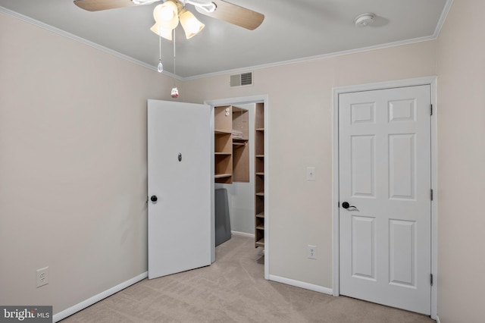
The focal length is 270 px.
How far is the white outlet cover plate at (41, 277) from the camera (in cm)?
215.2
